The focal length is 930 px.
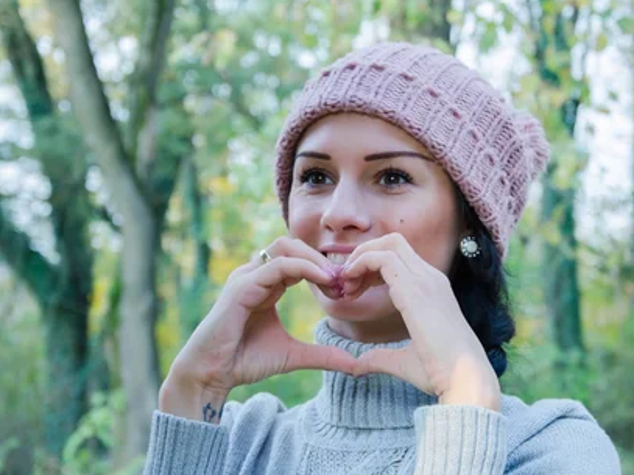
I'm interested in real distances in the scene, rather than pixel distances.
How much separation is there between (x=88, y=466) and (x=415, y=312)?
15.7ft

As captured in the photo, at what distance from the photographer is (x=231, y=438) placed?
2.01 m

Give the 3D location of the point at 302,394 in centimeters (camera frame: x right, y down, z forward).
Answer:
(-9, 98, 577)

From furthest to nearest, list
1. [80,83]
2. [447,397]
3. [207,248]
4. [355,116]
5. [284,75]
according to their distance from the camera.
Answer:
[207,248], [284,75], [80,83], [355,116], [447,397]

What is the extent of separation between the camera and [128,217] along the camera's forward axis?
5.09 metres

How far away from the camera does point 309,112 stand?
1939mm

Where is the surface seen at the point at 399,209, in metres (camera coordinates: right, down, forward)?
(0.17, -0.06, 1.85)

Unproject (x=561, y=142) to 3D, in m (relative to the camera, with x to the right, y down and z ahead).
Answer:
(1.08, -0.42, 4.02)

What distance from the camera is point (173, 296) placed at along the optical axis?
1213 centimetres

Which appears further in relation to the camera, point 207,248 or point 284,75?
point 207,248

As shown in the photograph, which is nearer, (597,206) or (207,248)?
(597,206)

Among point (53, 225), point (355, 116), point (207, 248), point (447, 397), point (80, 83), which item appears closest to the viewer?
point (447, 397)

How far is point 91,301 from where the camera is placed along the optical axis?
9.25 m

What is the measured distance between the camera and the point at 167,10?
5477 mm

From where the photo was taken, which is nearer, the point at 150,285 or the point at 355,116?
the point at 355,116

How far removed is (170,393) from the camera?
1.82 metres

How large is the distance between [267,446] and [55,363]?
284 inches

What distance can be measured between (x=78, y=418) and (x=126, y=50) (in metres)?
3.81

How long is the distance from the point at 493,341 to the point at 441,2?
106 inches

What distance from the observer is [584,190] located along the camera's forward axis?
4786 millimetres

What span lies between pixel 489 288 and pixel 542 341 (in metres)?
3.60

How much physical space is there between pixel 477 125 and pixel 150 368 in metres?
3.45

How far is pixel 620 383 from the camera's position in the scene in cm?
1004
